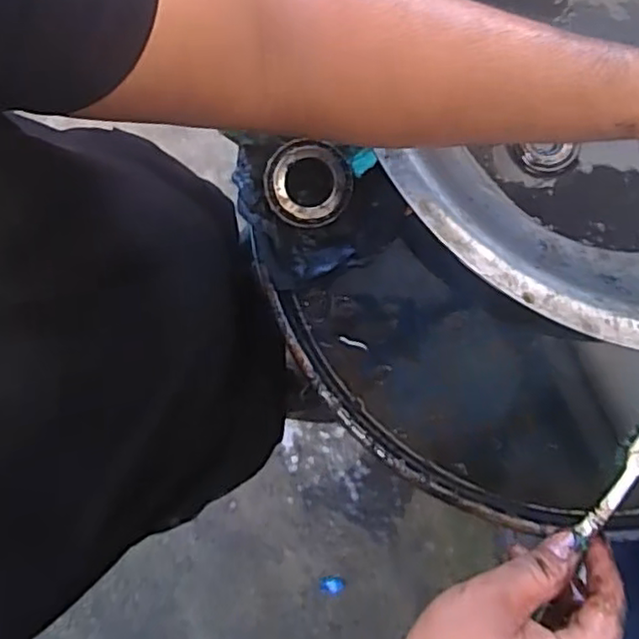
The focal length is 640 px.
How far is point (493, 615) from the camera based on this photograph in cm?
34.0

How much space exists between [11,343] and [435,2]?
23.0 cm

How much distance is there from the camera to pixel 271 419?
734 millimetres

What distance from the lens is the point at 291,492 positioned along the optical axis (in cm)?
143.2

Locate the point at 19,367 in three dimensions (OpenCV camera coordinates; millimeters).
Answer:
(-111, 12, 278)

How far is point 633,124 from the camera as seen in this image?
0.297 m

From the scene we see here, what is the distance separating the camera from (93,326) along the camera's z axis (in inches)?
12.44

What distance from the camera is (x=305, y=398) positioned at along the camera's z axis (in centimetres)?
132.9

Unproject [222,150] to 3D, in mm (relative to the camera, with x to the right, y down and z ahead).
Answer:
(-210, -390, 1422)

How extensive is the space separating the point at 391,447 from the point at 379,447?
11 millimetres

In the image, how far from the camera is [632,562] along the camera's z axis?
71.2cm

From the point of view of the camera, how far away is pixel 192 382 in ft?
1.492

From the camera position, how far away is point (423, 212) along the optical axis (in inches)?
15.88

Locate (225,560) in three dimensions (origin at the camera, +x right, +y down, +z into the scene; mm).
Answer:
(-161, 434, 1456)
